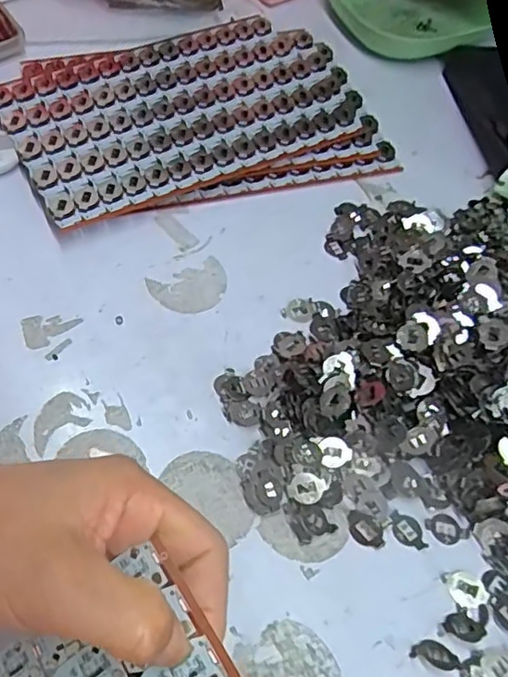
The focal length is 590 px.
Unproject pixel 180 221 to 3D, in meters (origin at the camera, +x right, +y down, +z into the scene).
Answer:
(-0.056, -0.083, 0.420)

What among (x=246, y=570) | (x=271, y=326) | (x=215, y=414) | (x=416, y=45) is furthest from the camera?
(x=416, y=45)

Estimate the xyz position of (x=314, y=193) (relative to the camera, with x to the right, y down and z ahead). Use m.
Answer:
(0.038, -0.107, 0.458)

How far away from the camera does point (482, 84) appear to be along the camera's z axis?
526 mm

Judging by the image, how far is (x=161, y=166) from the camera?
0.416 meters

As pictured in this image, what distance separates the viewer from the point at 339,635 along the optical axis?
1.018 feet

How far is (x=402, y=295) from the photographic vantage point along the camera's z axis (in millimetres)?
410

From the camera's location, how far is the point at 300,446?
0.347m

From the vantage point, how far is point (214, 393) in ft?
1.177

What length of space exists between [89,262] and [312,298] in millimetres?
151

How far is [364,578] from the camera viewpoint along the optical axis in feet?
1.074

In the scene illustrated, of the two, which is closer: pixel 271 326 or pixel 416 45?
pixel 271 326

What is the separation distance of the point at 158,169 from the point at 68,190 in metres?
0.066

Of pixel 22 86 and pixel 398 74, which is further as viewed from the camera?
pixel 398 74

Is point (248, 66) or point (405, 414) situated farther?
point (248, 66)

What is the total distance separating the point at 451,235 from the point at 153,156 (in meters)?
0.220

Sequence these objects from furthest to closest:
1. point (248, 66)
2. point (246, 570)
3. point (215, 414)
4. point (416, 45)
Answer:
point (416, 45) → point (248, 66) → point (215, 414) → point (246, 570)

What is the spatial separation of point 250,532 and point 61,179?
0.858 ft

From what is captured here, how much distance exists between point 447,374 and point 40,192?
0.281 m

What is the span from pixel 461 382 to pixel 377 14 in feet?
1.289

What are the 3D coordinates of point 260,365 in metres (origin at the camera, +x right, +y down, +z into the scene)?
(0.000, 0.017, 0.374)

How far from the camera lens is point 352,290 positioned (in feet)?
1.374

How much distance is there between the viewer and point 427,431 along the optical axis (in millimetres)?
356
